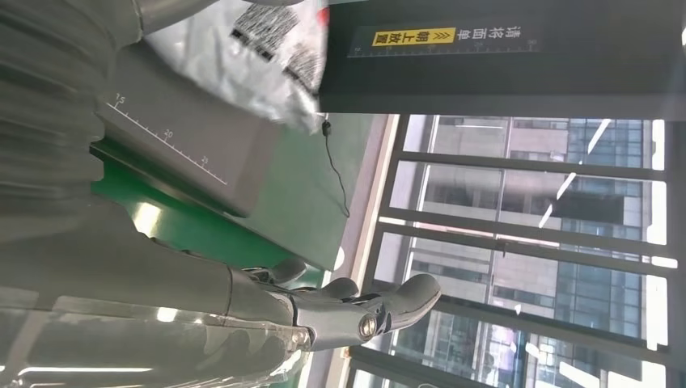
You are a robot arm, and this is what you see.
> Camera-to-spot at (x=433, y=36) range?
The distance from the camera to the spot at (x=433, y=36) comes out to 362 mm.
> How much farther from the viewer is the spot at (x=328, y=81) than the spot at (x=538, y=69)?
Behind the spot at (x=538, y=69), at a greater camera distance, sits the spot at (x=328, y=81), by 85 mm.
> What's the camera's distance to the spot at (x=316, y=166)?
The depth of the spot at (x=316, y=166) is 593 mm.
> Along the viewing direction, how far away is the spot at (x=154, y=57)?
The depth at the spot at (x=154, y=57) is 279 mm.
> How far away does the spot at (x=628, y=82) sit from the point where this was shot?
From the look of it, the spot at (x=628, y=82) is 279 mm from the camera.
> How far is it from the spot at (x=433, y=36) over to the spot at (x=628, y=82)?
Between the spot at (x=433, y=36) and the spot at (x=628, y=82), the distance is 177 mm.
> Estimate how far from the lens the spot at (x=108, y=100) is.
The z-distance from the camera to the spot at (x=108, y=100) is 253 mm.
